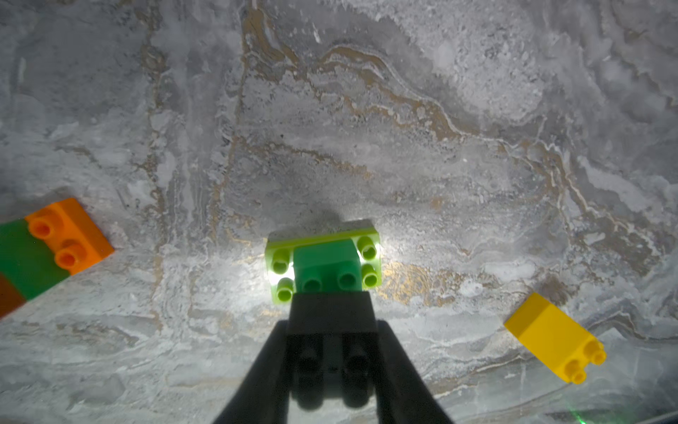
Measured from the fingertips in the gripper frame, the green brick near (321, 258) lies 0.6 centimeters to the left, 1.3 centimeters up and 2.8 centimeters forward.
Measured from the fingertips in the gripper frame, the orange brick near (60, 224) lies 12.8 centimeters to the left, 2.8 centimeters up and 3.2 centimeters forward.
